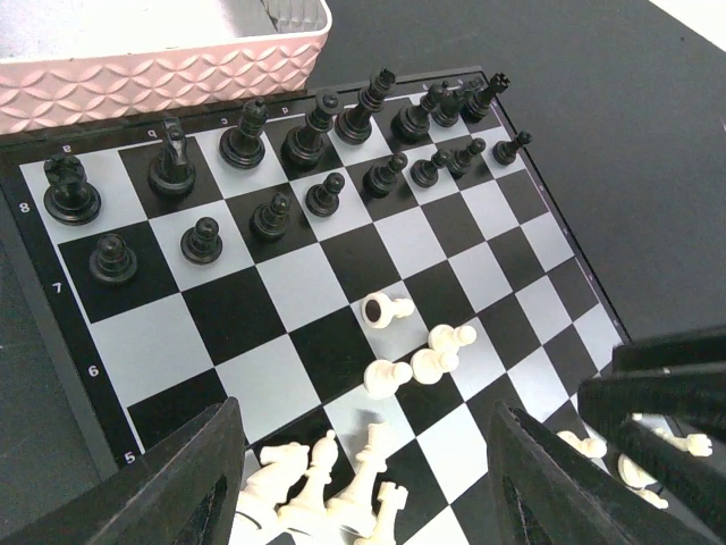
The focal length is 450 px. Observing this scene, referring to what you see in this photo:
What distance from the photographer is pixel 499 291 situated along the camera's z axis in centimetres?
24.0

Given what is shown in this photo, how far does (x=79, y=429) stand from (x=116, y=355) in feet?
0.095

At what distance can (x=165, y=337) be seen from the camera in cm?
16.2

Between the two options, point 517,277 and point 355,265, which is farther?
point 517,277

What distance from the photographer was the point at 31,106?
15.6 cm

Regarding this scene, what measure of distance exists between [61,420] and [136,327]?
0.040 metres

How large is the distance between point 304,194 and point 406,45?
0.155m

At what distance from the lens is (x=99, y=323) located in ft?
0.508

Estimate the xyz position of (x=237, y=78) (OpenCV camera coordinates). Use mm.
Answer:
(-57, -87, 197)

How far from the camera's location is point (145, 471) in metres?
0.062

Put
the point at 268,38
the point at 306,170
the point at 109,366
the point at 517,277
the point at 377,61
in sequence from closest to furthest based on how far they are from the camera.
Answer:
the point at 109,366 < the point at 268,38 < the point at 306,170 < the point at 517,277 < the point at 377,61

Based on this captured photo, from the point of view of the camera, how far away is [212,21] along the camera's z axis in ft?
0.751

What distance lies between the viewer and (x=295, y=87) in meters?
0.226

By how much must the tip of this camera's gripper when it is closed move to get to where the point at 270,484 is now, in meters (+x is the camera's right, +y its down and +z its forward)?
(-0.033, 0.039, 0.057)

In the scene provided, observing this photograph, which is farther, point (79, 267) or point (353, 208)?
point (353, 208)

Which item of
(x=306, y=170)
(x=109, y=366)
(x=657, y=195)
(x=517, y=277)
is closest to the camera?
(x=109, y=366)

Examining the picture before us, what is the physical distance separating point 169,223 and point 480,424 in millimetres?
163

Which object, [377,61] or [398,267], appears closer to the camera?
[398,267]

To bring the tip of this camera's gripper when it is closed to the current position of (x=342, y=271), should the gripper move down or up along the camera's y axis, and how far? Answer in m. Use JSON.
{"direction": "up", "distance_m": 0.035}

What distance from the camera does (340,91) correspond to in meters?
0.237

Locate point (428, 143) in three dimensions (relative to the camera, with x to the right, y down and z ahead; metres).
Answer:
(0.036, -0.075, 0.252)

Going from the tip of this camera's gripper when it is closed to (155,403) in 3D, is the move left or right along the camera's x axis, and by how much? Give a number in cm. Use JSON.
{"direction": "left", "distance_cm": 7.4}

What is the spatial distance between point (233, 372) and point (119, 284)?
0.052m

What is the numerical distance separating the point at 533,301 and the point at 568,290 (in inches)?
1.29

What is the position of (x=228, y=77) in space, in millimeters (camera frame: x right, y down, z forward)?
(-60, -87, 194)

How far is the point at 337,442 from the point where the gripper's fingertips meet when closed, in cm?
8.9

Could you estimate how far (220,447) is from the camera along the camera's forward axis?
81mm
